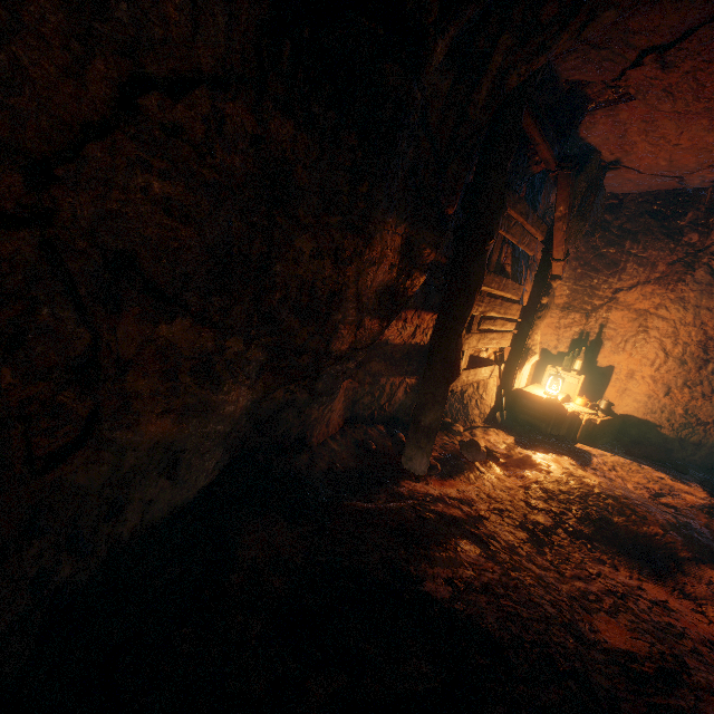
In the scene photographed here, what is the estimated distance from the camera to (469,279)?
3.58 m

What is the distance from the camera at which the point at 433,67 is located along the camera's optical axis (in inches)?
107

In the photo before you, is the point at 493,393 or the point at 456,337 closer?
the point at 456,337

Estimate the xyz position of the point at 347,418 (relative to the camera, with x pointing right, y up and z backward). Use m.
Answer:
(-0.13, -0.83, -4.81)

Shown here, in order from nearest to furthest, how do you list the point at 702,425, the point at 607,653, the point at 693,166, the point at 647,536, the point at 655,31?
the point at 607,653 → the point at 655,31 → the point at 647,536 → the point at 693,166 → the point at 702,425

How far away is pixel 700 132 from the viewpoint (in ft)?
14.3

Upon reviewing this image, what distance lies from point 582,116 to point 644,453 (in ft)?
17.0

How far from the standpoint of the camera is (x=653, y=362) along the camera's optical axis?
648 centimetres

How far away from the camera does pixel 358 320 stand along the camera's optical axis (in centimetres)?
365

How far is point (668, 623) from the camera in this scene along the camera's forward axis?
2.71m

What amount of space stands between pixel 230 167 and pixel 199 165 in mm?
225

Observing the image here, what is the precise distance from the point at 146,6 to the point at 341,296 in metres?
2.13

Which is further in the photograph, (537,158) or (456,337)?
(537,158)

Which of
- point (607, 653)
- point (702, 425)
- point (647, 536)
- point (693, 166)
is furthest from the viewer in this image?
point (702, 425)

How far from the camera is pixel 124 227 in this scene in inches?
74.8

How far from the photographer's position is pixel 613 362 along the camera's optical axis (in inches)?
280

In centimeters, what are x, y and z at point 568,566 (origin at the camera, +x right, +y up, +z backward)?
(186, -184, -313)

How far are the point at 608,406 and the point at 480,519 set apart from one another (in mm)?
4109

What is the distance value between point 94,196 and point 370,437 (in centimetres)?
371

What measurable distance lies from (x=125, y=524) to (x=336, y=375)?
2.23m

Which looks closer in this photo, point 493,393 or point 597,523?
point 597,523

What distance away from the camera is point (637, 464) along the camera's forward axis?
5293 mm

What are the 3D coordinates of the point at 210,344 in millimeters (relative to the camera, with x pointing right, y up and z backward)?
(-1092, 95, -2656)
